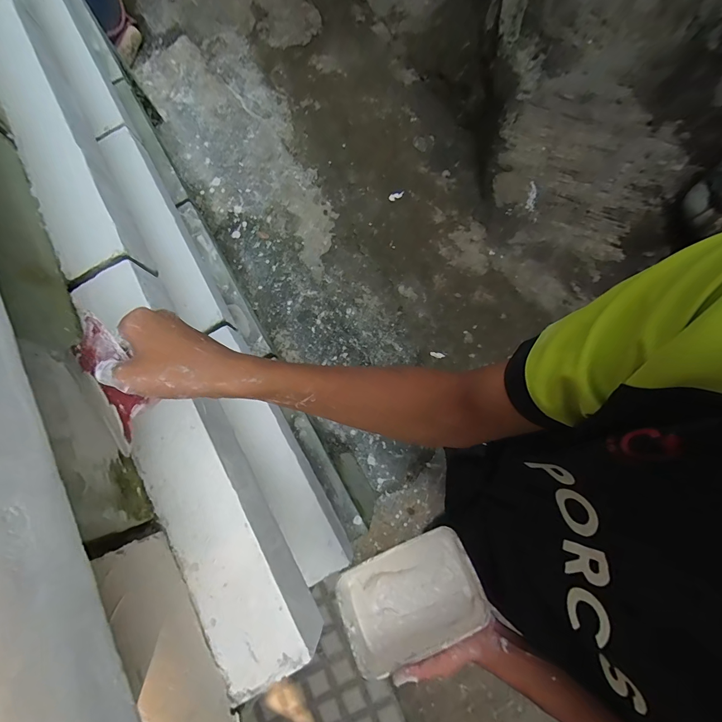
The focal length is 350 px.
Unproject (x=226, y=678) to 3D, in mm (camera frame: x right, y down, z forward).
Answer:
(-138, 324, 354)

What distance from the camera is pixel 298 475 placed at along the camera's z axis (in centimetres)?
67.7

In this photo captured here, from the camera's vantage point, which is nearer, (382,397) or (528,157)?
(382,397)

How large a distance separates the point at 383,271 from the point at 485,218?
53.5 centimetres

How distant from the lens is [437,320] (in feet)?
5.161

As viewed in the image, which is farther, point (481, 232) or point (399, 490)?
point (481, 232)

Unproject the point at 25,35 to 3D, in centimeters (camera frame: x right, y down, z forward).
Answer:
(-54.1, -52.5, 56.0)

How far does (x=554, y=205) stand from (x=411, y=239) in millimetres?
627

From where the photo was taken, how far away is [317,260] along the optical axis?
5.557 feet

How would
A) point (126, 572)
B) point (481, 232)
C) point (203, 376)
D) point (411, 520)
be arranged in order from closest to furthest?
point (203, 376)
point (126, 572)
point (411, 520)
point (481, 232)

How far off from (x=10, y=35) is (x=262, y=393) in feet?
2.581

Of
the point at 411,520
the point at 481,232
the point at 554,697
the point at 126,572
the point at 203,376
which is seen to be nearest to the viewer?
the point at 203,376

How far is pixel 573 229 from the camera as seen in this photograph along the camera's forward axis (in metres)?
1.497

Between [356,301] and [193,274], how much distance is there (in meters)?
0.926

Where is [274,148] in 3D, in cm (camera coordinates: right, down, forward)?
(-44.7, -109.3, 178.5)

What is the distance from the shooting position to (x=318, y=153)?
5.816ft

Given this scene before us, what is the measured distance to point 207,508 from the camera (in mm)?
394

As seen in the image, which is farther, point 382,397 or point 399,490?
point 399,490

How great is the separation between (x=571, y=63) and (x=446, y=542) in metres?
1.844

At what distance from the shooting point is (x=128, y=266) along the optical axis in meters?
0.470

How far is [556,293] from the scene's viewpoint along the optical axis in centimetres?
154.1

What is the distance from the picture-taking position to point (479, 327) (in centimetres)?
155.6

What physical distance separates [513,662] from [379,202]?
1.747 meters
